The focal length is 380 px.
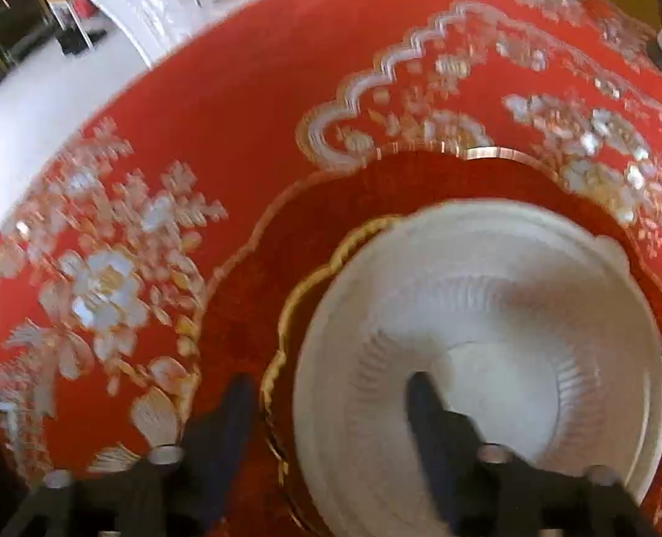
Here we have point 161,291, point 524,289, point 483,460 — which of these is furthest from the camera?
point 161,291

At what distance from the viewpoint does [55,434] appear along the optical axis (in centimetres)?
15.5

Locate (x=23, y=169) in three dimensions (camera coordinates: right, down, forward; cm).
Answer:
(-144.8, -48.7, 132.5)

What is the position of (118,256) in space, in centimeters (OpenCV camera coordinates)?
(-12.3, -0.8, 19.7)

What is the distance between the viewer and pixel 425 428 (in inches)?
3.51

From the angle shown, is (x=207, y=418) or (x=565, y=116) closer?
(x=207, y=418)

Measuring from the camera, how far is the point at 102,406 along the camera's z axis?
162 millimetres

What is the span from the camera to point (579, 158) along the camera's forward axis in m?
0.212

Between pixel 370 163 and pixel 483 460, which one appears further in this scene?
pixel 370 163

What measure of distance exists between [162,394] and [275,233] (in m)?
0.098

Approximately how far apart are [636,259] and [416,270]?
0.106 m

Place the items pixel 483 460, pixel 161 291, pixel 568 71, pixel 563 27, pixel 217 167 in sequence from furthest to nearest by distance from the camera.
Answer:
pixel 563 27 → pixel 568 71 → pixel 217 167 → pixel 161 291 → pixel 483 460

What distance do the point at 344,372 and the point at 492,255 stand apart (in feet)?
0.241

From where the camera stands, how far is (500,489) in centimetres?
6.2

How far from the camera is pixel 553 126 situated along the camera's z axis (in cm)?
22.4

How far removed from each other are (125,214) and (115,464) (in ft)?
0.476

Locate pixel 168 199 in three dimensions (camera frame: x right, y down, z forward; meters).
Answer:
(-0.097, -0.042, 0.211)

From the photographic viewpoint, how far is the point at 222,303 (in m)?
0.132

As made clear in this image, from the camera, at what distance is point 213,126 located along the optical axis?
234 millimetres

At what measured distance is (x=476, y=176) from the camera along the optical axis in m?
0.155

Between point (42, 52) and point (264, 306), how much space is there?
312.5cm

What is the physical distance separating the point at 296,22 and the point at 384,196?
0.775 ft

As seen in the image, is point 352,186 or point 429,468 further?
point 352,186
